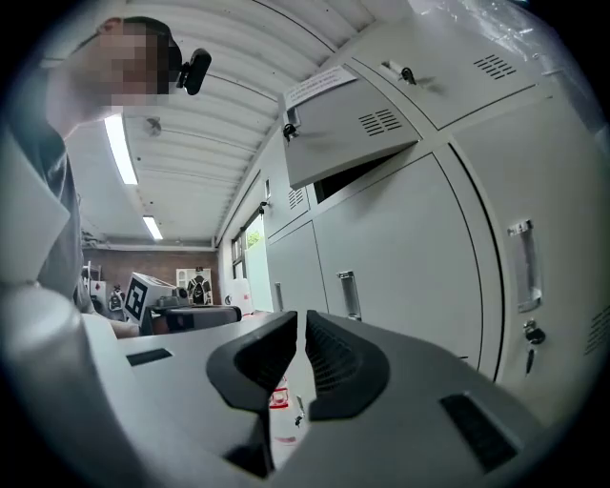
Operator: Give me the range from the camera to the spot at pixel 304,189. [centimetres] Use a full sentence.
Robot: Relative to the camera, the spot at pixel 304,189 sits at a depth of 40.9 centimetres.
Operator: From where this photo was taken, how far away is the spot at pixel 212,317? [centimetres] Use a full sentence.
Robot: In camera coordinates, the spot at pixel 212,317 has a depth of 15.6 centimetres.
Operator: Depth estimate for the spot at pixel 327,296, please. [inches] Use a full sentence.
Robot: Along the camera's viewing axis, the spot at pixel 327,296 is 12.8 inches out.
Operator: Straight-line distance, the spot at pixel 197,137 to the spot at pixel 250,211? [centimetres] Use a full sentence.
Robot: The actual distance between the spot at pixel 197,137 and the spot at pixel 250,211 is close to 155.7 centimetres.
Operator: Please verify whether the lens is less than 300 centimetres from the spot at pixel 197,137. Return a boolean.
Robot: true
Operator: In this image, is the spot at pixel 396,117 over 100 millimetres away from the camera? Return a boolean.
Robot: true
